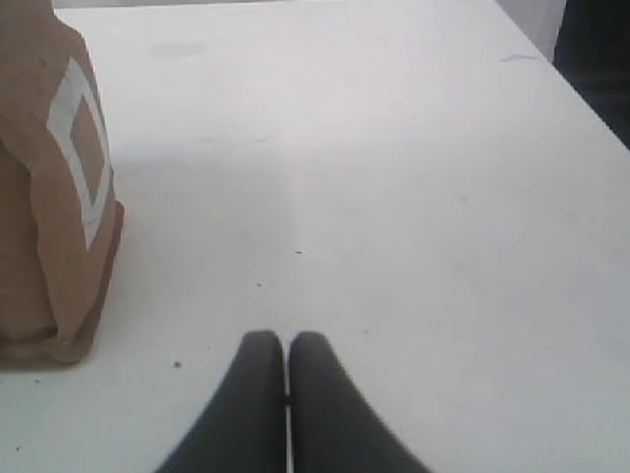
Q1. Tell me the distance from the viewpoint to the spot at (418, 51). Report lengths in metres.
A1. 0.623

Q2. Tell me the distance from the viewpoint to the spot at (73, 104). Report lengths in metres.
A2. 0.320

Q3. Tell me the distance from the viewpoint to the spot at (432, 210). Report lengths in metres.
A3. 0.440

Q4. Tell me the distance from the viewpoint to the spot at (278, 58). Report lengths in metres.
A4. 0.608

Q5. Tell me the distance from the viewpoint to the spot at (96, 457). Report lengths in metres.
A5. 0.298

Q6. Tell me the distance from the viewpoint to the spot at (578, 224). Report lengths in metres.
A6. 0.433

